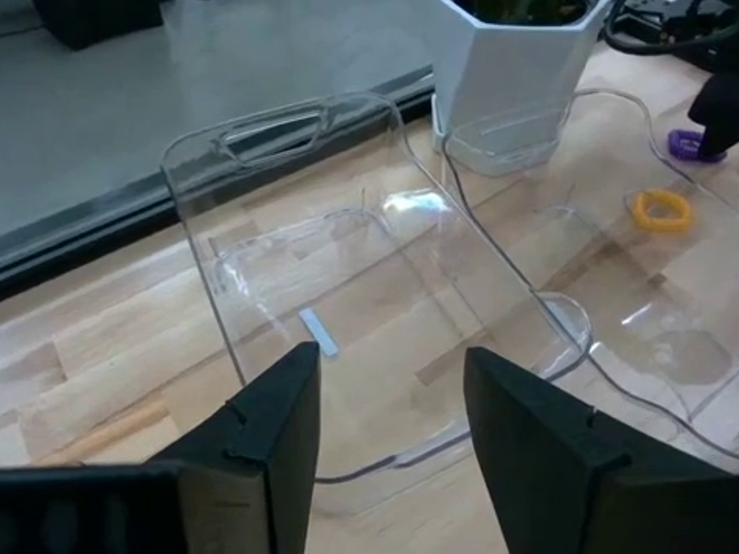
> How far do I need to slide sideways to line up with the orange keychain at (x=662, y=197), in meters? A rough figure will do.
right 0.27
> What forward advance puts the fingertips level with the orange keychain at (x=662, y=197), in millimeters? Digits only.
355
